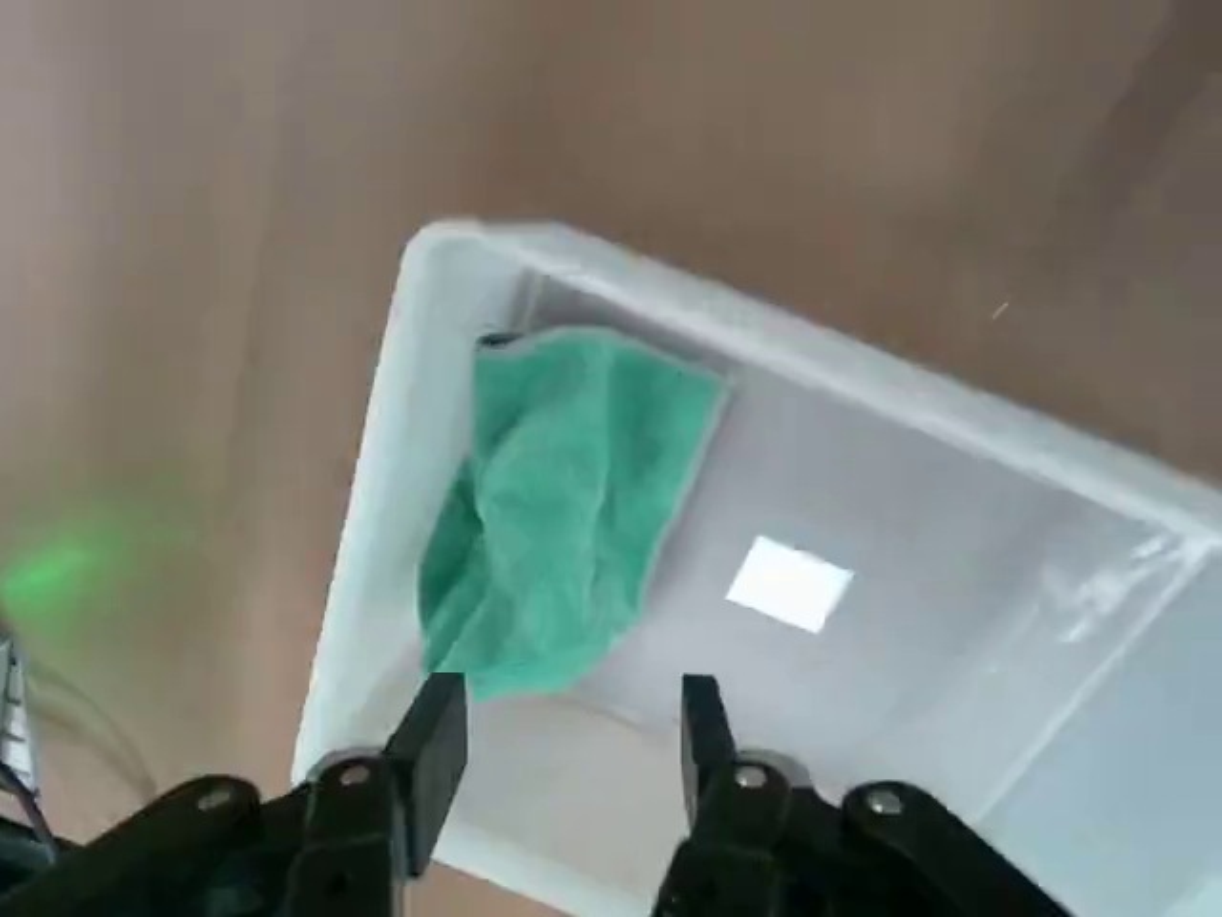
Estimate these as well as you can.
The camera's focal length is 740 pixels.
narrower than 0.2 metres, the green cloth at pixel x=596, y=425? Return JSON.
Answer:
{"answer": true}
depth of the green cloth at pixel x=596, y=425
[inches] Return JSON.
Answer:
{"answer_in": 11.4}
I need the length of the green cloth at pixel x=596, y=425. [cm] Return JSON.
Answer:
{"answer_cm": 15.5}
